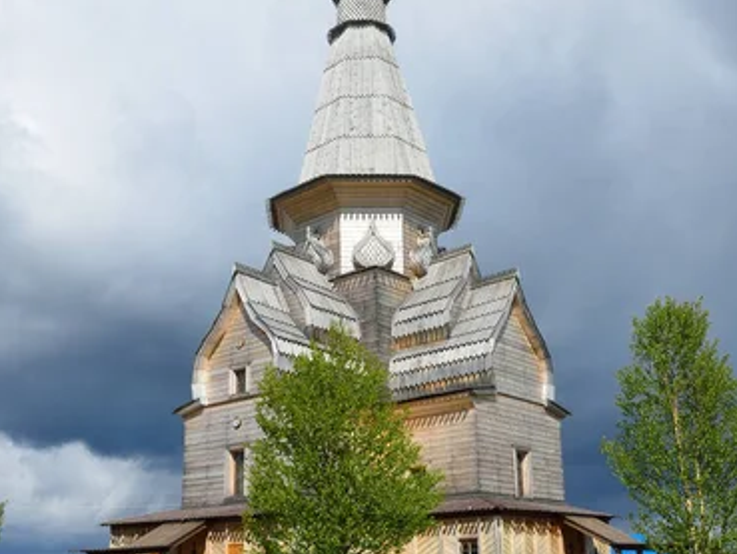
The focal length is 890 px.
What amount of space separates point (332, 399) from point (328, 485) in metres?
2.02

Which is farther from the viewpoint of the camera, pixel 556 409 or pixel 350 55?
pixel 350 55

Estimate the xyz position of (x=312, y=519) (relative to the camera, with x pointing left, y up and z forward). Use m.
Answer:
(1.28, -5.52, 20.56)

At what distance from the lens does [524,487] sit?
30.8 m

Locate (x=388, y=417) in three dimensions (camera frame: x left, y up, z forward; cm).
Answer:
(-48, -340, 2190)

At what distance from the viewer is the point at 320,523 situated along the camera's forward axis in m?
20.5

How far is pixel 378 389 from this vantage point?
2258 cm

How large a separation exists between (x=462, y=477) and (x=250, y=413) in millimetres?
7393

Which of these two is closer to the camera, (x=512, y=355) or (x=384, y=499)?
(x=384, y=499)

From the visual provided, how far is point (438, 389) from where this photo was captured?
31.0 metres

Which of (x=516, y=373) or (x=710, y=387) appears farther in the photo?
(x=516, y=373)

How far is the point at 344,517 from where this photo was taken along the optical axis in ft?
67.1

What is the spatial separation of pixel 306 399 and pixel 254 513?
3.19 m

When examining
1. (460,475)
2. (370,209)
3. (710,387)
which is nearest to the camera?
(710,387)

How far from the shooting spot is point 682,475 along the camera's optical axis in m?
20.3

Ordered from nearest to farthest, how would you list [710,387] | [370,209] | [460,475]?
[710,387] < [460,475] < [370,209]

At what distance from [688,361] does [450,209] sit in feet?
61.6

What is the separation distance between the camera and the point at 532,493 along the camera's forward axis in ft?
101

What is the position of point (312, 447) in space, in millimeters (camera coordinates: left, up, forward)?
(1327, -4014, 21252)

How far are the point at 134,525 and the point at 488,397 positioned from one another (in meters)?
13.6

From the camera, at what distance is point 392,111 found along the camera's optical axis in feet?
128

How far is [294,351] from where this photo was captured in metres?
30.6

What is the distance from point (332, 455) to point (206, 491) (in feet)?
37.6
